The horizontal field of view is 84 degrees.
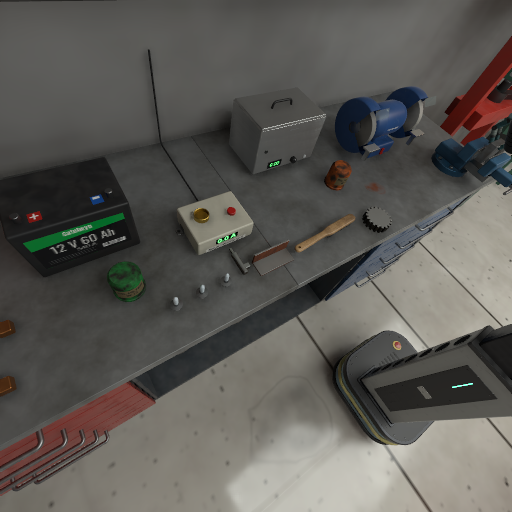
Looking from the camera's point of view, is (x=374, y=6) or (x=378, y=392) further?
(x=378, y=392)

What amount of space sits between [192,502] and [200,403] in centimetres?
37.4

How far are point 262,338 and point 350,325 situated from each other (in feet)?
1.864

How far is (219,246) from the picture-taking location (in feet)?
2.693

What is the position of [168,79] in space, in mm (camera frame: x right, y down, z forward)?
(-267, -538, 865)

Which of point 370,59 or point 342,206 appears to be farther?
point 370,59

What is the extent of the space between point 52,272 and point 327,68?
123.3 cm

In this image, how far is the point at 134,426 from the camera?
1.308 meters

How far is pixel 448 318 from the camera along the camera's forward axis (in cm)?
191.3

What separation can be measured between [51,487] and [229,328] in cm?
95.1

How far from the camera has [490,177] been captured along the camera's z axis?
1.161m

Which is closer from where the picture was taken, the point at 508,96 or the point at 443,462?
the point at 443,462

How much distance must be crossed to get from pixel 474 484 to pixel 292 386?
1009 mm

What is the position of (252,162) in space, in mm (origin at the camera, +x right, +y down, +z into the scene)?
(-12, -319, 968)

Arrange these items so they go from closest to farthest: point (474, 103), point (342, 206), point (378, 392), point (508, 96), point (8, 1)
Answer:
point (8, 1) → point (342, 206) → point (378, 392) → point (474, 103) → point (508, 96)

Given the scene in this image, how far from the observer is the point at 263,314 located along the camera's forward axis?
1547mm

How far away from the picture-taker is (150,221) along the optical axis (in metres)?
0.835

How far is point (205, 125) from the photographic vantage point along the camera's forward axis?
106.9cm

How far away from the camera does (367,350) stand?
1435 mm

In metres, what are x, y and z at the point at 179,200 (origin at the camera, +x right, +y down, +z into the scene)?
(-0.241, -0.175, 0.895)

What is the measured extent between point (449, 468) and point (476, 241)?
68.30 inches

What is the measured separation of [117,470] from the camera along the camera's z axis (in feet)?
3.993

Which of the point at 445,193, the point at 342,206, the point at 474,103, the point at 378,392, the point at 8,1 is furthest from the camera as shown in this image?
the point at 474,103
